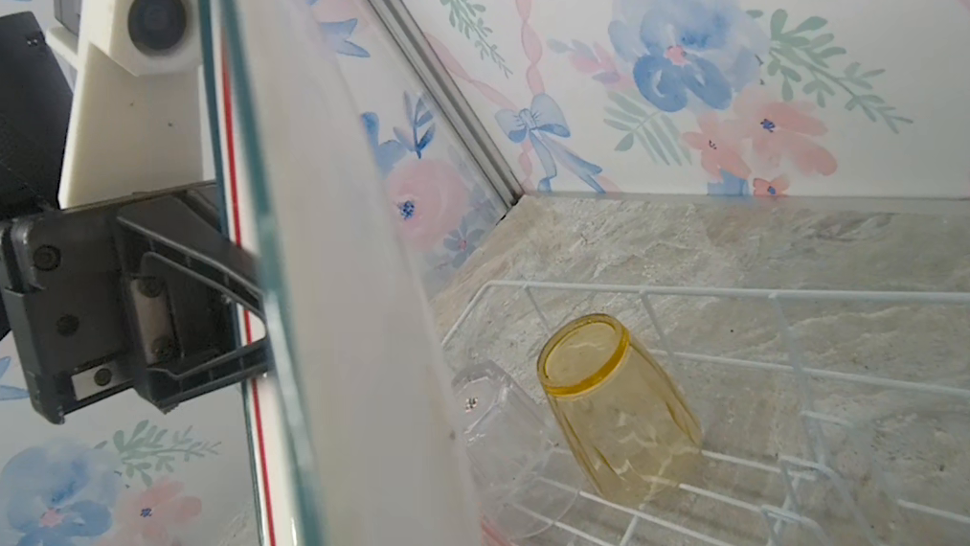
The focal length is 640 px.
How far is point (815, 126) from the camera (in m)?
0.527
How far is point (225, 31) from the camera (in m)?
0.078
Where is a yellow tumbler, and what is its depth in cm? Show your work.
Position in the image: (620, 406)
Edges: (566, 440), (669, 376)
Apparent size = √((669 - 566)² + (440 - 376)²) = 121 px
Physical size ≈ 7.4 cm
Depth = focal length × physical size / apparent size = 640 × 7.4 / 121 = 39.1 cm
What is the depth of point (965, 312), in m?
0.394
